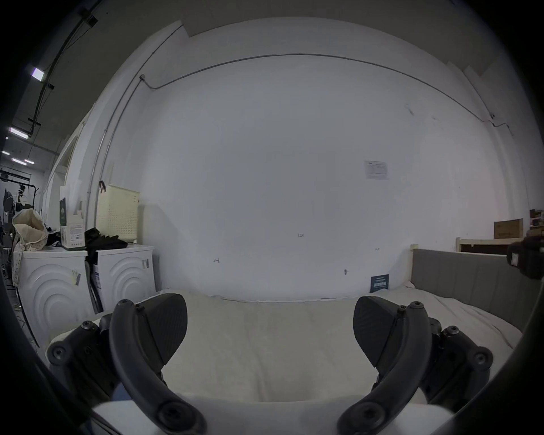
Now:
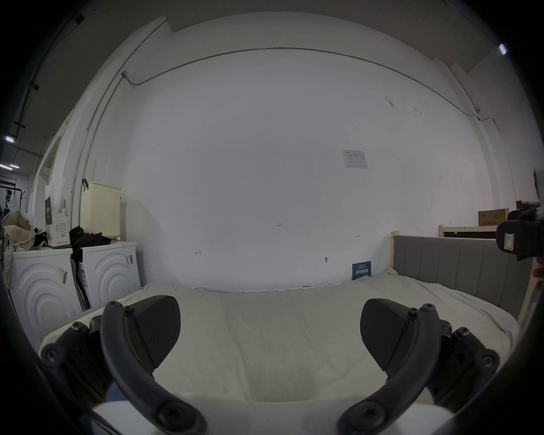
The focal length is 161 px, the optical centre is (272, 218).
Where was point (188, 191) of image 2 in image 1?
[208, 199]
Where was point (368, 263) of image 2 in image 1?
[386, 276]
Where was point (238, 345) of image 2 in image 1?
[258, 358]
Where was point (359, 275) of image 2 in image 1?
[377, 288]
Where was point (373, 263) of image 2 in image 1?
[391, 276]
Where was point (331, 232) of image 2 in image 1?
[351, 245]
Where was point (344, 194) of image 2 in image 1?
[365, 206]
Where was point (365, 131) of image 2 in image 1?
[386, 141]
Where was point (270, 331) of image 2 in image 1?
[290, 345]
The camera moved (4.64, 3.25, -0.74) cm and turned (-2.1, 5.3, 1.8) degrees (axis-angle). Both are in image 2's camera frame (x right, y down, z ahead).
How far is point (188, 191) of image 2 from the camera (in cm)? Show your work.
Match in image 1: (208, 199)
Lens distortion: too large to triangulate
Estimated depth ≈ 117.0 cm
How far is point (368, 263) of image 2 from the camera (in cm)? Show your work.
Match in image 1: (386, 276)
Lens distortion: too large to triangulate
Estimated depth ≈ 112.7 cm
